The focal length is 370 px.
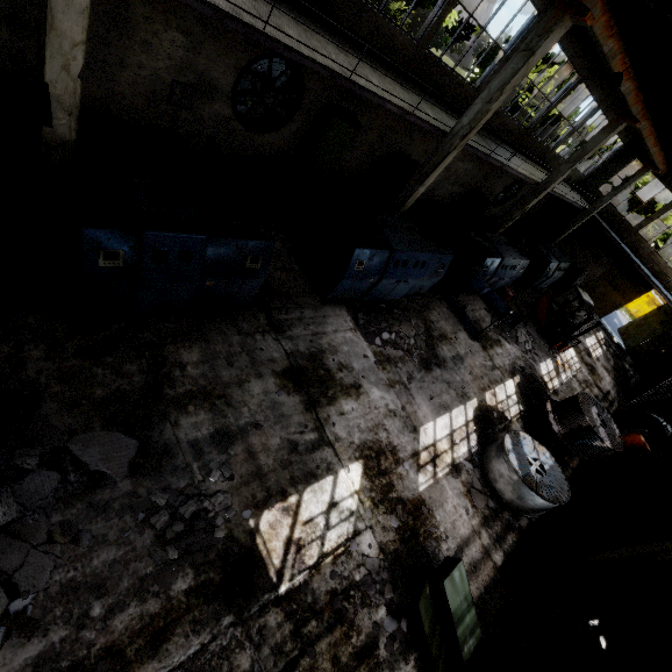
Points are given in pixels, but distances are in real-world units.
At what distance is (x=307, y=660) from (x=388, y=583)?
1.99 m

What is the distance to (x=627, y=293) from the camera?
27.3 meters

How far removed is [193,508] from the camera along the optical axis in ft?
17.9

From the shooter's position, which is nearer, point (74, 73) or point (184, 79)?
point (74, 73)

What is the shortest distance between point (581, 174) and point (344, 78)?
1004 inches

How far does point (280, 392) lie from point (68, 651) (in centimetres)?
476

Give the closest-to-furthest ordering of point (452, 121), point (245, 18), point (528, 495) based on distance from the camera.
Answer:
point (245, 18), point (528, 495), point (452, 121)

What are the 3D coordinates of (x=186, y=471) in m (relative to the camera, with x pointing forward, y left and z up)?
(5.75, 2.38, -2.17)

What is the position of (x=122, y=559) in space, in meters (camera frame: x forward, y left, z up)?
(4.68, 2.81, -2.95)

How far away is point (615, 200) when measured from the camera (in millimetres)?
30419

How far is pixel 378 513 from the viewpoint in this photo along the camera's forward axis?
7385mm

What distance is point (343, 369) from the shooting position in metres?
9.19

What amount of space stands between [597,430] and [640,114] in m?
13.5

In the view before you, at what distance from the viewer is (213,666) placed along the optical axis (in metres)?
4.59

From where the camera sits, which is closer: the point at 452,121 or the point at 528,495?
the point at 528,495

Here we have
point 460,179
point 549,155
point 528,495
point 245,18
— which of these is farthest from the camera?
point 549,155

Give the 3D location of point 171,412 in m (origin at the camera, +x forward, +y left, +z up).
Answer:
(6.15, 2.78, -1.31)

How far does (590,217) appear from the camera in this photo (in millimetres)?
28080

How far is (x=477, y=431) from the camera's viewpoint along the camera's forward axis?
36.1 feet

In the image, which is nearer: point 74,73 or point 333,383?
point 74,73

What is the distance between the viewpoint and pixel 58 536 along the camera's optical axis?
4.45m

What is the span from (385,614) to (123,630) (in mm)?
4162

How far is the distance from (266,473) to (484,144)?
14.4 m
